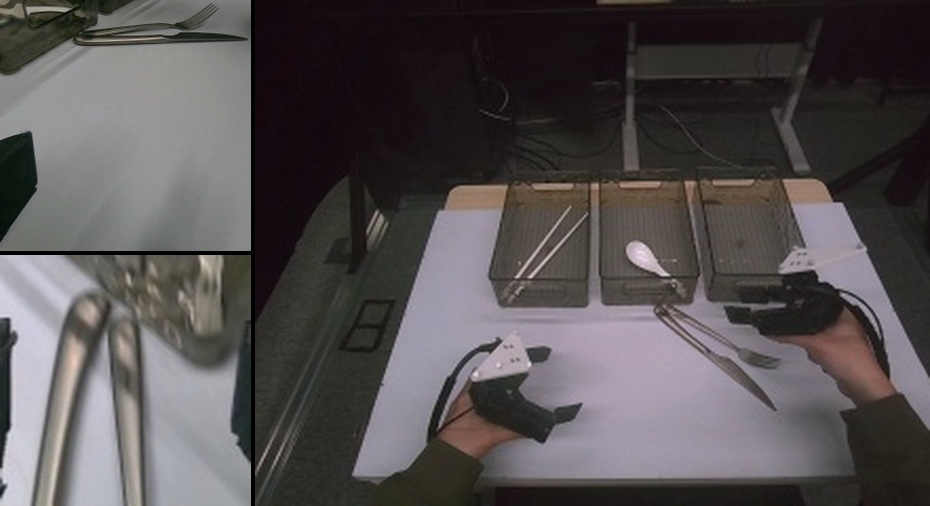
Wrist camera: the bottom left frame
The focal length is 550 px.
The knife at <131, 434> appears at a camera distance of 8.3in.
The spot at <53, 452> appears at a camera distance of 8.2in.
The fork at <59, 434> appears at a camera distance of 8.4in.
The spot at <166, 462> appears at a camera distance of 8.1in.
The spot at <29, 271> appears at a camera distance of 10.2in.
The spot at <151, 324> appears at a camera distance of 9.0in.
